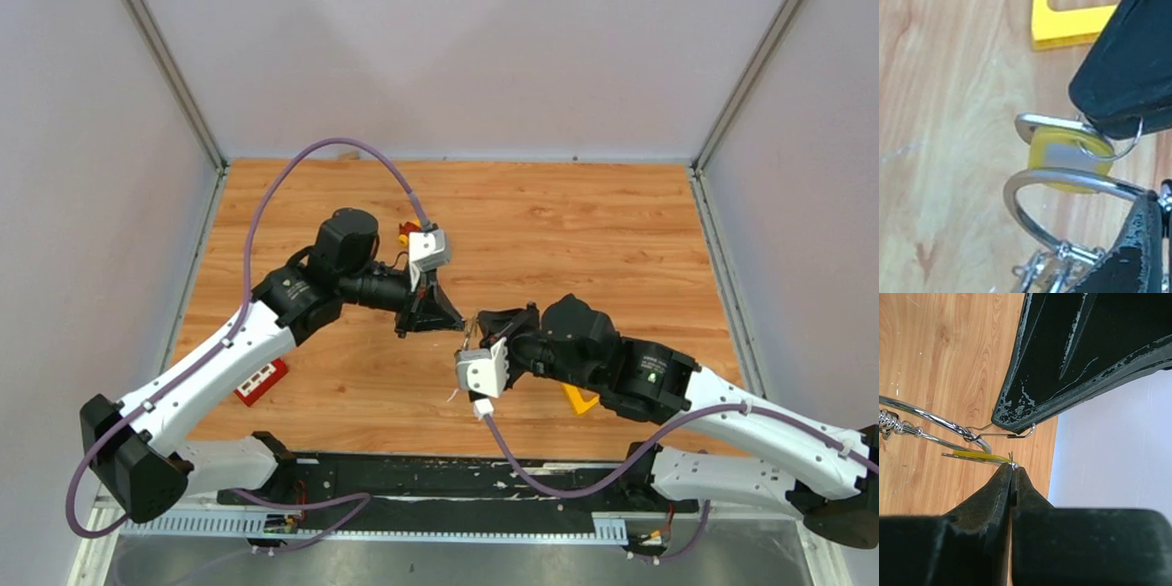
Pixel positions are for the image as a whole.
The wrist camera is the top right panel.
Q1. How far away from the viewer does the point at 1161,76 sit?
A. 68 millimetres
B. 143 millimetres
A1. B

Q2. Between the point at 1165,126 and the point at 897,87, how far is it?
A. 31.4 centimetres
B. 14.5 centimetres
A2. A

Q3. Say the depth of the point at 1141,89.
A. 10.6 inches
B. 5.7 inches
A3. B

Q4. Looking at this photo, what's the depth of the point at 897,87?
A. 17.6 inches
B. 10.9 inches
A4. A

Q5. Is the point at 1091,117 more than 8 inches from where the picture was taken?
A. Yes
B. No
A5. B

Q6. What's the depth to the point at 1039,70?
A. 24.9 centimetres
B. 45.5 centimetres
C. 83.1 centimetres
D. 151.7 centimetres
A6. B

